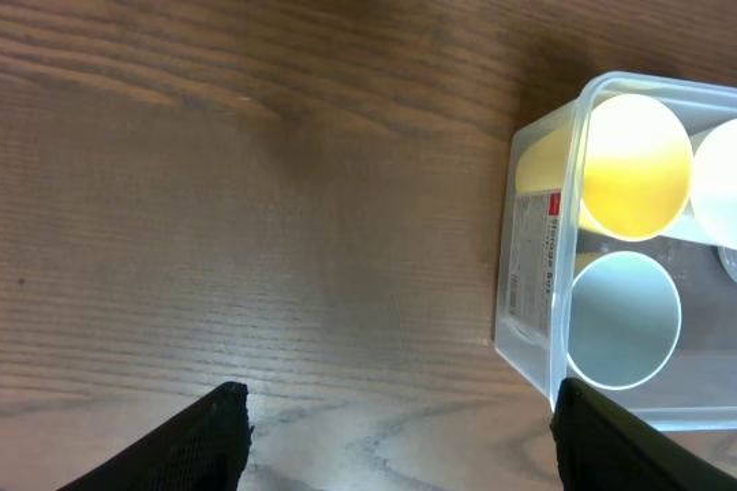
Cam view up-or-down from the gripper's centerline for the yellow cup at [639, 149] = up
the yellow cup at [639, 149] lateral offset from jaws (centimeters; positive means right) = 14
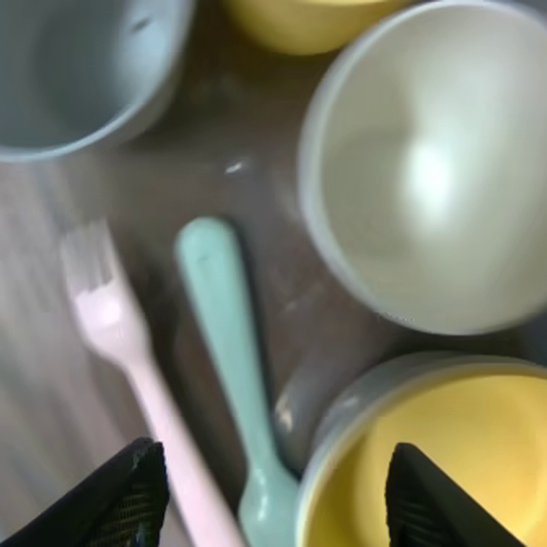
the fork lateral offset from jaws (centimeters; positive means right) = -6
